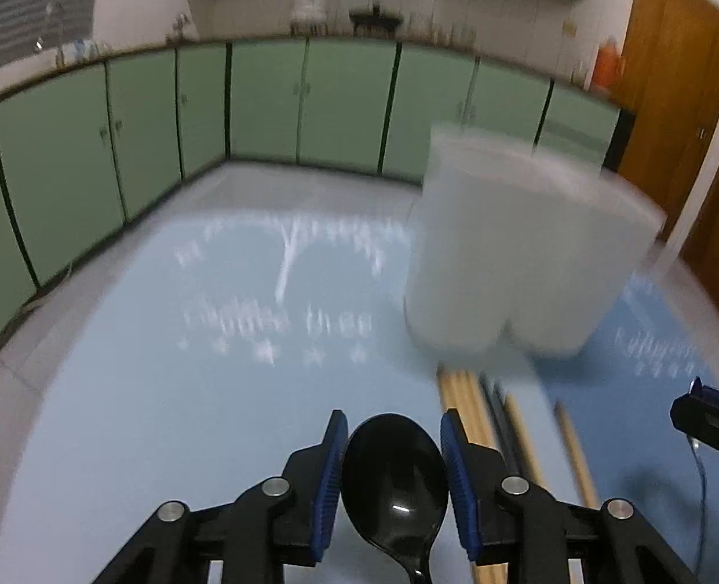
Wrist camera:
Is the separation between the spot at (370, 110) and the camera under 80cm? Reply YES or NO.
NO.
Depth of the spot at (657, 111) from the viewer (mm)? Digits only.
1461
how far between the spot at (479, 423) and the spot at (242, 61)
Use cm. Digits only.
207.9
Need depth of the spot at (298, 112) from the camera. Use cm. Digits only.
171.2
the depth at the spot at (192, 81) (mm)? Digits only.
1398
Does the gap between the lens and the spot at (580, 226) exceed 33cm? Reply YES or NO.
NO.
